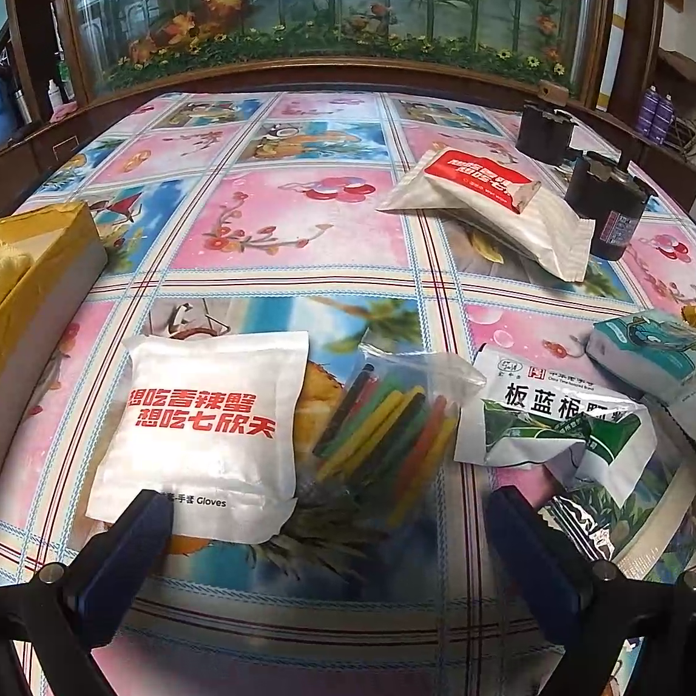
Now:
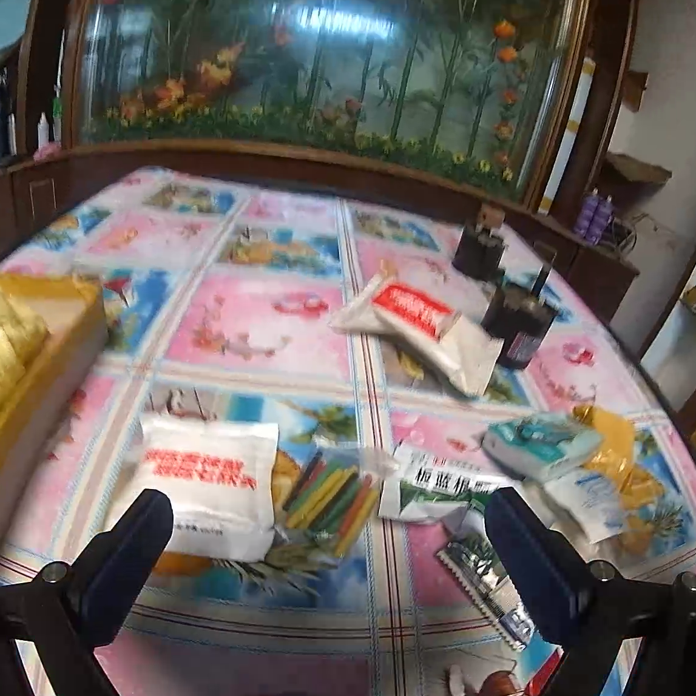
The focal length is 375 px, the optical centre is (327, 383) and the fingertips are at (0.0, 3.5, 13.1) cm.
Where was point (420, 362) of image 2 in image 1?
[497, 242]
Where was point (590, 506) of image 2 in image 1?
out of view
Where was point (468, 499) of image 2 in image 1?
[584, 431]
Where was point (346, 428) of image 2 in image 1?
[407, 328]
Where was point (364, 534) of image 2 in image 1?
[435, 485]
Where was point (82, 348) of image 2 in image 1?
[67, 275]
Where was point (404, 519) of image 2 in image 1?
[492, 463]
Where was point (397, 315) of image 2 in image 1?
[461, 184]
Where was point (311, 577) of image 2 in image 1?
[355, 553]
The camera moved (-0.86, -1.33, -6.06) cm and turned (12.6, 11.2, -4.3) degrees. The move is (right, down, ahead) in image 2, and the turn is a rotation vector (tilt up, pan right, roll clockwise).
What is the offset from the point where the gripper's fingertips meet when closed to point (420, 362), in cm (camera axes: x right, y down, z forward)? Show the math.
Same point in image 1: (497, 242)
Lens distortion: too large to triangulate
Depth ≈ 28.6 cm
Right of the camera ≈ 7.3 cm
Down from the camera ≈ -1.7 cm
From the fingertips = (right, down, depth) - fingertips = (7.3, -1.7, 28.6) - (0.0, 3.5, 13.1) = (7.3, -5.2, 15.5) cm
Would closing now pinch that exact spot? no
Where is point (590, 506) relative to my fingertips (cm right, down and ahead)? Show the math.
Same point in image 1: out of view, so can't triangulate
Depth ≈ 16.4 cm
Right of the camera ≈ 14.8 cm
Down from the camera ≈ 6.9 cm
From the fingertips = (right, down, depth) - fingertips = (14.8, 6.9, 16.4) - (0.0, 3.5, 13.1) = (14.8, 3.4, 3.3) cm
Would closing now pinch that exact spot? no
